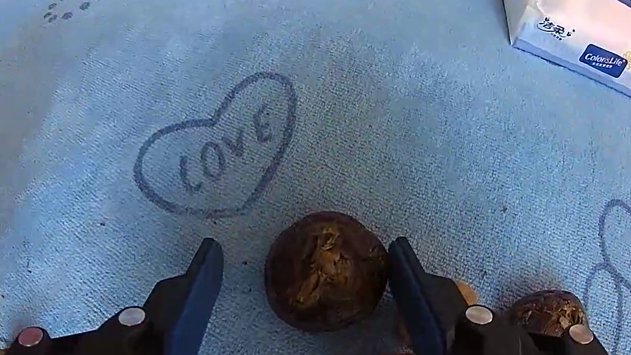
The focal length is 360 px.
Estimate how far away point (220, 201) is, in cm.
14.0
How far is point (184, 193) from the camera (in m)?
0.142
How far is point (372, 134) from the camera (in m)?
0.154
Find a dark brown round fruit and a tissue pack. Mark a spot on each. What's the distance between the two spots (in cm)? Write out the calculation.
Dark brown round fruit: pixel (327, 268), depth ≈ 10.4 cm
Tissue pack: pixel (579, 12), depth ≈ 15.4 cm
Offset across the image ≈ 19.4 cm
Depth offset = 15.4 - 10.4 = 5.0 cm
Straight-line distance = sqrt(offset across the image^2 + depth offset^2) = sqrt(19.4^2 + 5.0^2) = 20.0 cm
